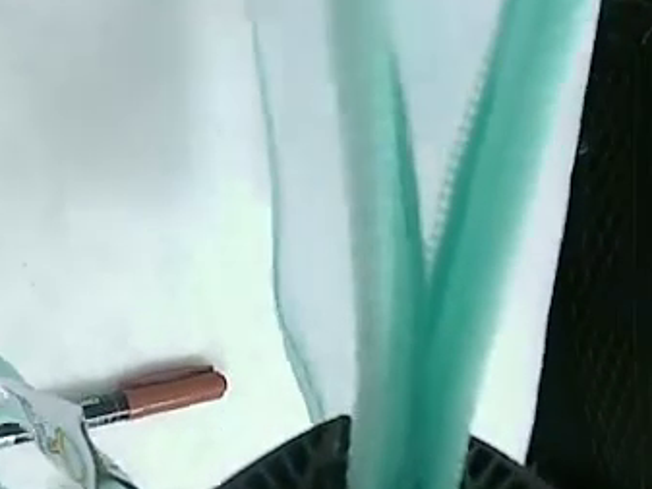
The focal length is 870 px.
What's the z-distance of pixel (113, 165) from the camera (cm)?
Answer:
31.1cm.
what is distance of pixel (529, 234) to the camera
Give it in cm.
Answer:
43.6cm.
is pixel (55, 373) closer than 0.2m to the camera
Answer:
Nope.
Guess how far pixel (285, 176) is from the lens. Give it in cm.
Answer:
35.2cm.
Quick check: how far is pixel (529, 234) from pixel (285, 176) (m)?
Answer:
0.147m.
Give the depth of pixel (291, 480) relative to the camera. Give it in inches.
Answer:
4.5in.
